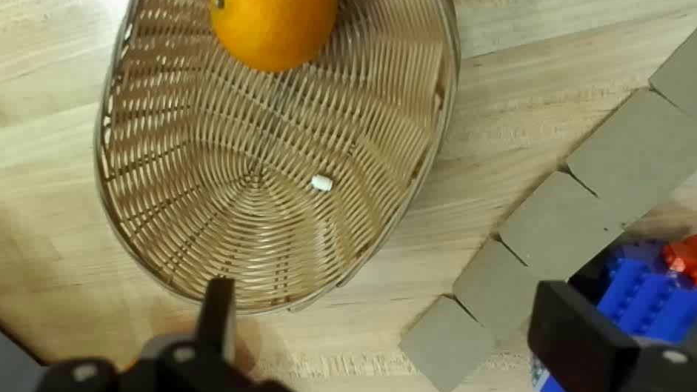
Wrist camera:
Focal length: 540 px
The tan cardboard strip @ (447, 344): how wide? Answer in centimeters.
4.5 centimeters.

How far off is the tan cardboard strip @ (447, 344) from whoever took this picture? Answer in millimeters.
345 millimeters.

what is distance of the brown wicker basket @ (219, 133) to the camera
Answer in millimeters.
322 millimeters.

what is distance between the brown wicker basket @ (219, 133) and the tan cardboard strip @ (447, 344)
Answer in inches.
7.6 inches.

